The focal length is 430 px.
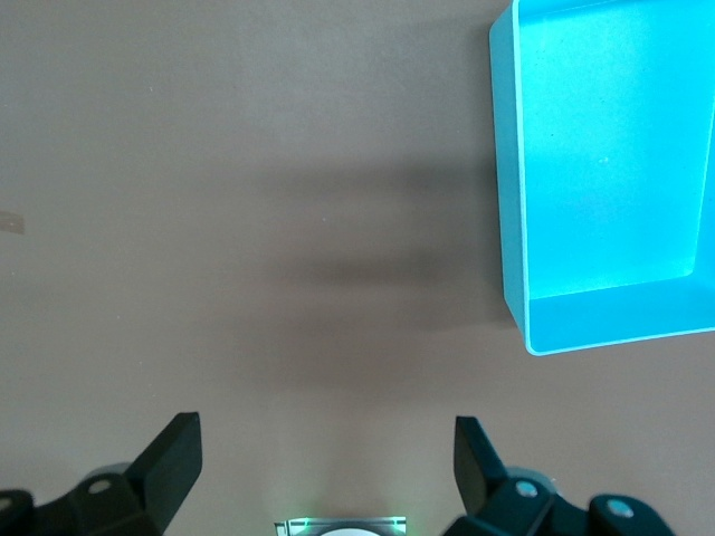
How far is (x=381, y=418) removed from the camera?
0.579 m

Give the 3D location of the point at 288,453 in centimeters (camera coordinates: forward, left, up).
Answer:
(60.0, 10.0, -25.7)

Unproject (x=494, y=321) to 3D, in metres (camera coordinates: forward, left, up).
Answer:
(0.529, -0.164, -0.063)

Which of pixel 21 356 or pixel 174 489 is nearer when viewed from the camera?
pixel 174 489

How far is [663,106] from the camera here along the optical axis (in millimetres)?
441

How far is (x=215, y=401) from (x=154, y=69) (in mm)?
400

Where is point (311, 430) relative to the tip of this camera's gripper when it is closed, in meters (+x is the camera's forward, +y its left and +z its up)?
(0.422, 0.056, -0.159)

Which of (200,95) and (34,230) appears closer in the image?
(200,95)

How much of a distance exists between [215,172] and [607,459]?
25.32 inches

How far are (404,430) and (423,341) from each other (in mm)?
139

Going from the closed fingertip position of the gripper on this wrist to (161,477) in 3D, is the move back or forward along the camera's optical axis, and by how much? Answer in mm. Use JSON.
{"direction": "back", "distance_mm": 44}

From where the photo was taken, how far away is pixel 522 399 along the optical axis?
569 mm

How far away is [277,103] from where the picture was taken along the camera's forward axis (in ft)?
1.453

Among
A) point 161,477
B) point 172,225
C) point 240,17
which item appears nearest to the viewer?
point 161,477

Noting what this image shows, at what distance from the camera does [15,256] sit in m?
0.500

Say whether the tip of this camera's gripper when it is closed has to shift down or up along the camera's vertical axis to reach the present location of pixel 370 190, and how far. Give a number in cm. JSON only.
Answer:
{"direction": "up", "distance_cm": 14.7}

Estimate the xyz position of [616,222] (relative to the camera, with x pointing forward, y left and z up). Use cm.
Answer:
(48.3, -28.8, 5.3)

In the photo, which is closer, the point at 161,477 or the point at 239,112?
the point at 161,477

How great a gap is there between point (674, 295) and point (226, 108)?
523 millimetres

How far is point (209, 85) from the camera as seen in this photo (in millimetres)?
436

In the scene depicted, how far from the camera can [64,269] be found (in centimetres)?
50.5

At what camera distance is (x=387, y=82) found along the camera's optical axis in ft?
1.429

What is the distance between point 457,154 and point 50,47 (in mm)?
423

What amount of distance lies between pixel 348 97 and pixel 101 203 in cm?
29.7

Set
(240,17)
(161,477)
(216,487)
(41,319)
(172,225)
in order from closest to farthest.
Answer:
1. (161,477)
2. (240,17)
3. (172,225)
4. (41,319)
5. (216,487)

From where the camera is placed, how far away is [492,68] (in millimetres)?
423

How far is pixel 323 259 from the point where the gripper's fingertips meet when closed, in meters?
0.346
